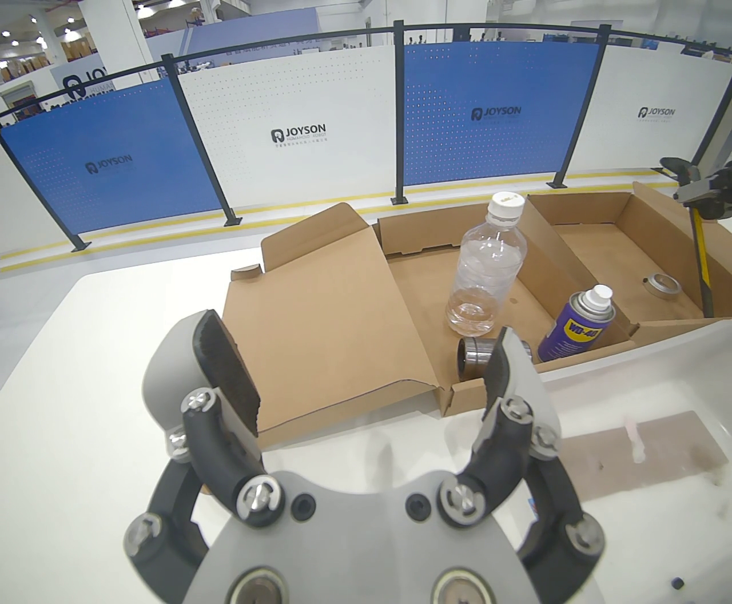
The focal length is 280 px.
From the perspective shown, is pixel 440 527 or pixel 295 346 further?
pixel 295 346

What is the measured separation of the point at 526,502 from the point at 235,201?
2.57 metres

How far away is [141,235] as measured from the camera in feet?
7.51

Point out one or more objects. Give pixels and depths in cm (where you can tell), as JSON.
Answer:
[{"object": "metal ring", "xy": [661, 285]}, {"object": "blue spray can", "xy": [577, 326], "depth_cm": 27.3}, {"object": "metal cylinder", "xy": [472, 357], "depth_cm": 29.5}]

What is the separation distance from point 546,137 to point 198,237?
9.456ft

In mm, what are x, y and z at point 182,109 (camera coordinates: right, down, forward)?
(-1185, -1360, 1735)

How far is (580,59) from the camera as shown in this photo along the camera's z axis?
5.468 feet

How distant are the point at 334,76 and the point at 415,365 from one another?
2153 mm

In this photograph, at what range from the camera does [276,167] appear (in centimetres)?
207.9

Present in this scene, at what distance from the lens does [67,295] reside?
20.06 inches

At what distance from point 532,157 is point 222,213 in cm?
263.6

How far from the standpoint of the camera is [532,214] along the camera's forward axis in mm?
480

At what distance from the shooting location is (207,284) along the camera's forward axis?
492 mm

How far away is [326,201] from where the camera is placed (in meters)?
2.31

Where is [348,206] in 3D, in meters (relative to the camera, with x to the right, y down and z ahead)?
(-0.018, -0.172, 0.444)

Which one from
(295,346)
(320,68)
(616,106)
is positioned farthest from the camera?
(616,106)

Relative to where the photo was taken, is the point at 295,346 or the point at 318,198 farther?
the point at 318,198

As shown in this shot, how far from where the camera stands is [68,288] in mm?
1930
